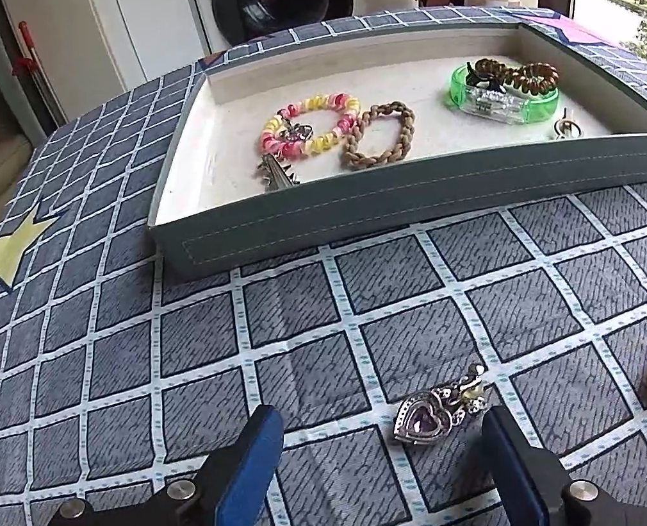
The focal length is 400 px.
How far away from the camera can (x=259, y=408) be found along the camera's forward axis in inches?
4.33

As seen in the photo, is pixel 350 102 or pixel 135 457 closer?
pixel 135 457

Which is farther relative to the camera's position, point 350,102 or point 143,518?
point 350,102

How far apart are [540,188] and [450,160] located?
0.055 metres

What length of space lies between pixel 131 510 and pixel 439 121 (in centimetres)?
24.2

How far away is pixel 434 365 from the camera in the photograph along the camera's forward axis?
0.427ft

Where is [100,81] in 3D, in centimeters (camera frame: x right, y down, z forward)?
(-66.4, -53.9, 93.7)

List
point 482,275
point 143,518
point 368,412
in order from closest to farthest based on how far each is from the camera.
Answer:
point 143,518 < point 368,412 < point 482,275

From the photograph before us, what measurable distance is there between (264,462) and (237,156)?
0.197m

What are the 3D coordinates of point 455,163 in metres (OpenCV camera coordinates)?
(0.053, -0.042, 0.153)

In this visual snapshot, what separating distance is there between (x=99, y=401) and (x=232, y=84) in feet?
0.861

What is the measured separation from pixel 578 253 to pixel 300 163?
153mm

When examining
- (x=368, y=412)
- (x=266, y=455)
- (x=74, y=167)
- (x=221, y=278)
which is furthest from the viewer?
(x=74, y=167)

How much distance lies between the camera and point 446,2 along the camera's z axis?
3.389ft

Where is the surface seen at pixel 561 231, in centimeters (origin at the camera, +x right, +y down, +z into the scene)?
(10.8, -1.7, 15.8)

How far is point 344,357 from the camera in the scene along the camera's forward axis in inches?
5.44

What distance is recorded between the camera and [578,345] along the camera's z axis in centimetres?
12.1

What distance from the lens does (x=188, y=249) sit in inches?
6.59

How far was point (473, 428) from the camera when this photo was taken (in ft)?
0.369

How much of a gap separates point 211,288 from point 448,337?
10.6 cm

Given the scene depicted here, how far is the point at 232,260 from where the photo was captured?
0.579 feet

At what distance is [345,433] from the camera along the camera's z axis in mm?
120
